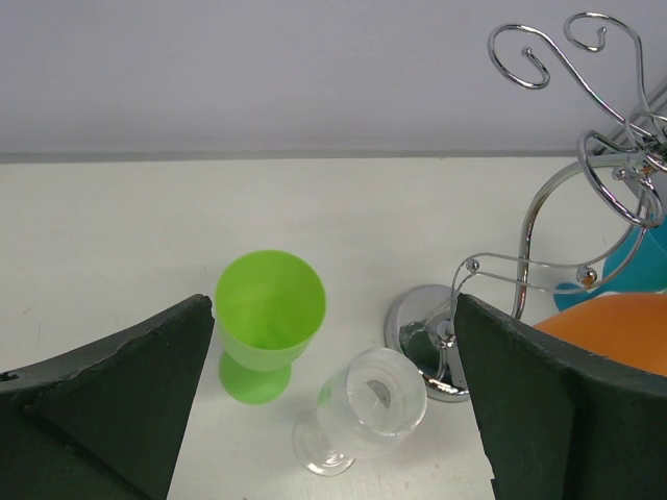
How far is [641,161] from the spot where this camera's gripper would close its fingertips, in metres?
0.233

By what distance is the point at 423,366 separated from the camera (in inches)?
18.28

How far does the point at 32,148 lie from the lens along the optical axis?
53.0cm

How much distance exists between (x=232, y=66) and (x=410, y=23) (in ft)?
0.771

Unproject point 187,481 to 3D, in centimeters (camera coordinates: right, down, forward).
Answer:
(-13.1, 20.3, 36.1)

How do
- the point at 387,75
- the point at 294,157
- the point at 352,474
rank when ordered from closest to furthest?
1. the point at 352,474
2. the point at 387,75
3. the point at 294,157

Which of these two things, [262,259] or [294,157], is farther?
[294,157]

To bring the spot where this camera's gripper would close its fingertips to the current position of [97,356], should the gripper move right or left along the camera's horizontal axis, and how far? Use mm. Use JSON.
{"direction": "left", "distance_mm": 51}

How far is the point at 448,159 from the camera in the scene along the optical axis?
715mm

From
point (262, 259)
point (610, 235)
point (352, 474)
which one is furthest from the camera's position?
point (610, 235)

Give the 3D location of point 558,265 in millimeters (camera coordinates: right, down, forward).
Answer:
(348, 17, 630)

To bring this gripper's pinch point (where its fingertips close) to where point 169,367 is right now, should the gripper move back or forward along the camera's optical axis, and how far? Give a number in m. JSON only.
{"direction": "back", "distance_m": 0.038}

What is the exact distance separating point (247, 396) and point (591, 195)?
2.352ft

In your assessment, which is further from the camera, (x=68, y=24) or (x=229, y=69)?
(x=229, y=69)

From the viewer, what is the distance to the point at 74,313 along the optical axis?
0.420m

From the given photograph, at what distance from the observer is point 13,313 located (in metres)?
0.406

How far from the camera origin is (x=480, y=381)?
4.79 inches

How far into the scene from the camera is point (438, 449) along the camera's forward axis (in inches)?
16.94

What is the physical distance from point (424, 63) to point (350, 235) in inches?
10.74

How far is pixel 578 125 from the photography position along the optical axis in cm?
80.2

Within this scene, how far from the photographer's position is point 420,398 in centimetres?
26.9

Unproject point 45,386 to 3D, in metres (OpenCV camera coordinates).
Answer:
(-0.048, 0.022, 0.067)

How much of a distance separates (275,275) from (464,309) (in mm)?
223

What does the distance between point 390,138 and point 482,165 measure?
0.584ft

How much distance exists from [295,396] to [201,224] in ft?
0.800

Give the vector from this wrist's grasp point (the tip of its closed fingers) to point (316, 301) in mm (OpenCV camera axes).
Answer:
(-14, 19, 173)
